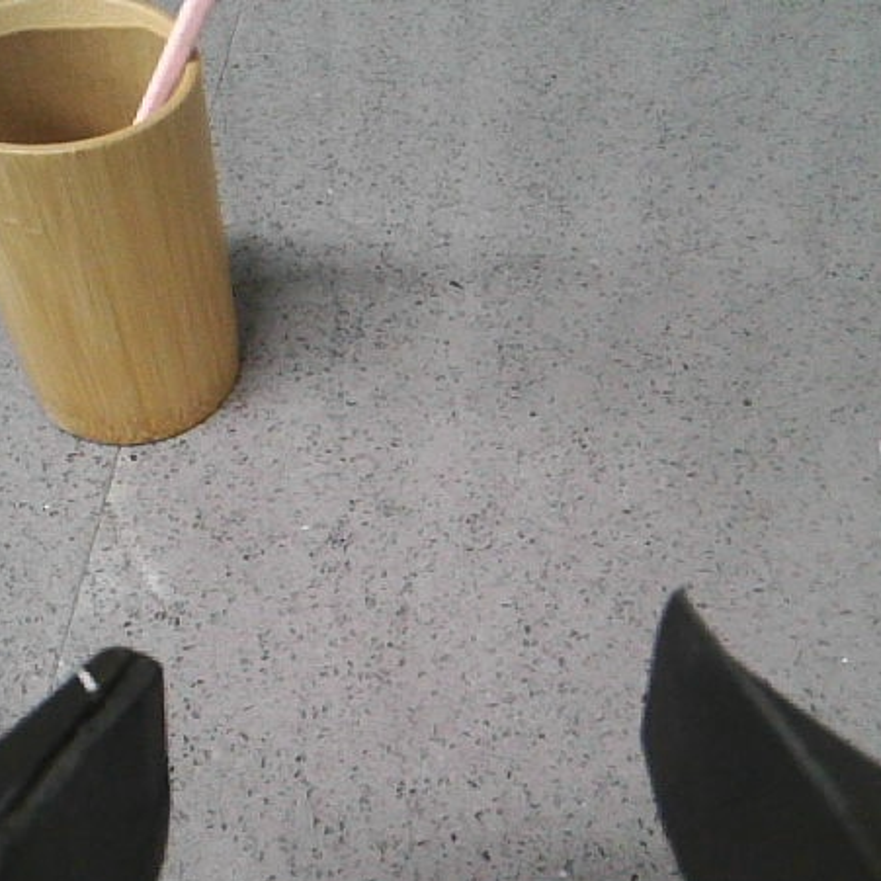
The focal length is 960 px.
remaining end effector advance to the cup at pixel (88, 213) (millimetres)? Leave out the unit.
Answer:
176
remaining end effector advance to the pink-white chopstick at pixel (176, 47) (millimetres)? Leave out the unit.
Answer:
197
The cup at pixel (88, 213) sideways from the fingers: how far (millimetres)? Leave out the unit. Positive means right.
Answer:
-86
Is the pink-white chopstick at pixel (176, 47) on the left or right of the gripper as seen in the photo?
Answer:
left
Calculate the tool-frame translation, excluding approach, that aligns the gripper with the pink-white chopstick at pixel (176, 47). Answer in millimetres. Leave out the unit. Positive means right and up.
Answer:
(-62, 80)
